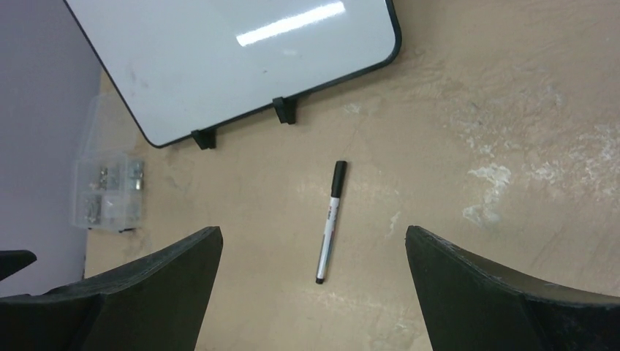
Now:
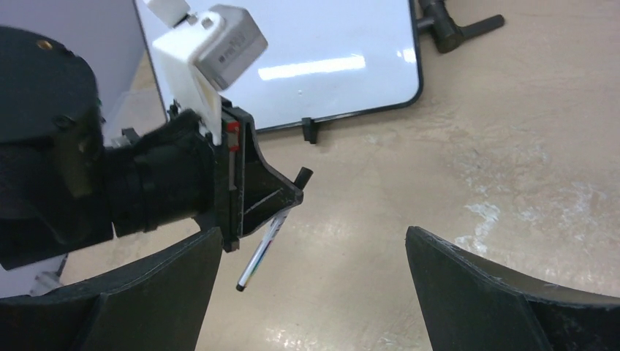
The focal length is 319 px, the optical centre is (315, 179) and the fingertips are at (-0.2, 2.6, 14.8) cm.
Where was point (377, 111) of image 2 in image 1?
[354, 76]
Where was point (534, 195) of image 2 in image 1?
[549, 148]
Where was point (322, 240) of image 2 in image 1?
[320, 228]
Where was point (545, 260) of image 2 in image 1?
[568, 223]
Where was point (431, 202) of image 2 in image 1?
[430, 172]
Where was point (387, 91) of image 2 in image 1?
[362, 49]
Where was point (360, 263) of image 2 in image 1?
[362, 249]
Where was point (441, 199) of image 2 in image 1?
[441, 167]
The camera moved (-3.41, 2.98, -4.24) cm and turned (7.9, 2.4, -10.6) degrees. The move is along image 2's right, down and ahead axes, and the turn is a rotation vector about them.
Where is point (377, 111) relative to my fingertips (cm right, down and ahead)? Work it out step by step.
In image 1: (354, 76)
Lens distortion: small
Corrected for the turn = (354, 76) rotated by (-7.9, -2.4, 10.6) degrees = (353, 130)
Shift in x = 353 - 377 = -24 px
Pixels from centre = 353 - 315 = 38 px
Depth = (focal length * move right - pixels from centre * move ahead) / shift = (319 * (-3.41) - 38 * (-4.24)) / (-24) = (-1087.79 - (-161.12)) / (-24) = -926.67 / (-24) = 38.6 cm
Right of the camera = (x - centre x) * depth / focal length = (377 - 315) * 38.6 / 319 = 7.5 cm
Down from the camera = (y - centre y) * depth / focal length = (111 - 179) * 38.6 / 319 = -8.2 cm
Offset = (right, down, depth) - fingertips = (7.5, -8.2, 38.6) - (-0.2, 2.6, 14.8) = (7.7, -10.8, 23.8) cm
Between the fingers? no
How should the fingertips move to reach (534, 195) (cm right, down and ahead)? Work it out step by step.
In image 1: (549, 148)
Lens distortion: small
Corrected for the turn = (549, 148) rotated by (-7.9, -2.4, 10.6) degrees = (528, 233)
Shift in y = 233 - 195 = 38 px
Pixels from centre = 233 - 179 = 54 px
Depth = (focal length * move down - pixels from centre * move ahead) / shift = (319 * 2.98 - 54 * (-4.24)) / 38 = (950.62 - (-228.96)) / 38 = 1179.58 / 38 = 31.0 cm
Right of the camera: about 21.5 cm
Down from the camera: about 1.5 cm
Offset = (right, down, depth) - fingertips = (21.5, 1.5, 31.0) - (-0.2, 2.6, 14.8) = (21.7, -1.1, 16.2) cm
Between the fingers? no
